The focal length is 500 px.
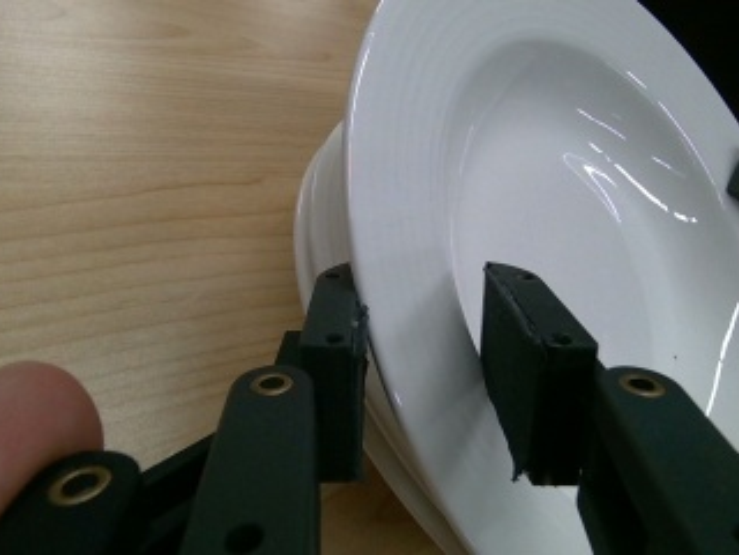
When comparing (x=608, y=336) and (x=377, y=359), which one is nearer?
(x=377, y=359)

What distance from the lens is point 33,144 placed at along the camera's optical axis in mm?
158

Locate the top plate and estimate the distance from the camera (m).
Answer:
[606, 209], 0.192 m

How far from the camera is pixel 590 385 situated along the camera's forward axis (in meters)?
0.072

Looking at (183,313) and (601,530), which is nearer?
(601,530)

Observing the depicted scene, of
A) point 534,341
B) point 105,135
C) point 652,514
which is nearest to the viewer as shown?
point 652,514

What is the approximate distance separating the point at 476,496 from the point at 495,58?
0.118 metres

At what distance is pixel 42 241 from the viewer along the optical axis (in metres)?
0.141

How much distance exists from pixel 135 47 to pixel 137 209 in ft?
0.292

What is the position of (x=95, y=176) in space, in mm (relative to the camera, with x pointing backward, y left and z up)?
(-162, 88, 32)

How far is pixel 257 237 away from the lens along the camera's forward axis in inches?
7.17

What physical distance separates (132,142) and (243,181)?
0.040 meters

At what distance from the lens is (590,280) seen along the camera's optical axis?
0.595 ft

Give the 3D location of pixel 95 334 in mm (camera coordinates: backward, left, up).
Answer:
(-134, 73, -15)

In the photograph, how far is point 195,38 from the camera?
0.234 m

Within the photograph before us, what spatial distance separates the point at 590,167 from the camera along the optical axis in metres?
0.190

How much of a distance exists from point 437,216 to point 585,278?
10.2 centimetres

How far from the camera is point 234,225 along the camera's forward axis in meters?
0.180
